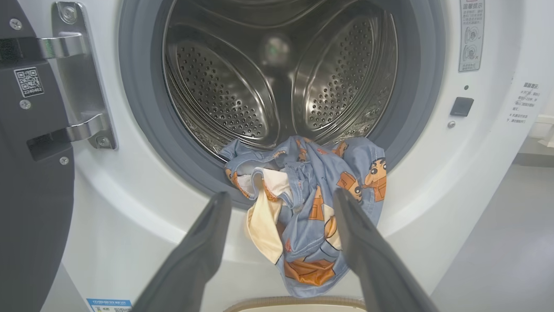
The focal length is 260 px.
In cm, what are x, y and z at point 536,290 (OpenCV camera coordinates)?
(67.6, 34.9, 58.3)

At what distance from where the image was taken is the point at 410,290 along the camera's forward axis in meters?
0.059

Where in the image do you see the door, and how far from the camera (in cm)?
[5,203], 19.3 cm

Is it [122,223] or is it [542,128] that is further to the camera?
[542,128]

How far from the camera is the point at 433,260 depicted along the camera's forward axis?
0.389 meters

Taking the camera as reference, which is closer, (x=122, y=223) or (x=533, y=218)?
(x=122, y=223)

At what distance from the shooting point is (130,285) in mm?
374

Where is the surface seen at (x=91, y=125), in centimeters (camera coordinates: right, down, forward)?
(-18.2, -3.0, 25.8)

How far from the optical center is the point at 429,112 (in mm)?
290

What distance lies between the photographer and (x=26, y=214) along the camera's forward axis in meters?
0.209

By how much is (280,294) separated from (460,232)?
0.971 ft

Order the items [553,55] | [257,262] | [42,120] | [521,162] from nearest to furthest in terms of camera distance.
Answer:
1. [42,120]
2. [553,55]
3. [257,262]
4. [521,162]

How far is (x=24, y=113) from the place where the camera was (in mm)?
198

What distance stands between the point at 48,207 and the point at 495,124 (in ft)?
1.539

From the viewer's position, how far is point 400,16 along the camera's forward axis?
27.2cm

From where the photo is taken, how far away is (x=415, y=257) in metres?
0.381

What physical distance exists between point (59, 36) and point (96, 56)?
0.103ft

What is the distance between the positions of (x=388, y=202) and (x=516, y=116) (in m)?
0.179
